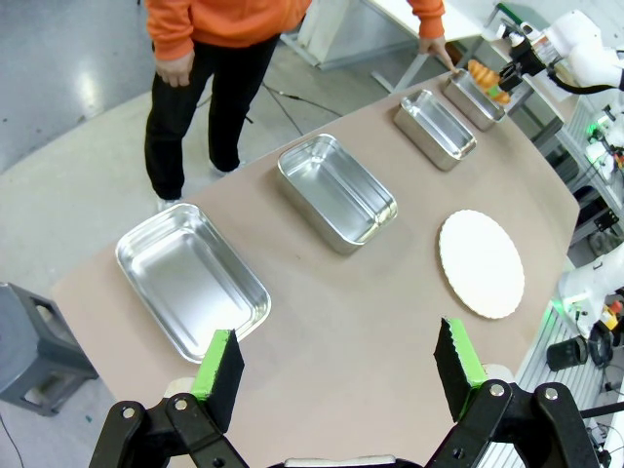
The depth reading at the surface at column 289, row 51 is 209.2 centimetres.
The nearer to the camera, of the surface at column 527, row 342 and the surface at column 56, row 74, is the surface at column 527, row 342.
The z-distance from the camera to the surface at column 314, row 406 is 43.3 centimetres.
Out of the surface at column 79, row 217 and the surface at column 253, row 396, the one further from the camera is the surface at column 79, row 217.
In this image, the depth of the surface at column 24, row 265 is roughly 109.3 centimetres.
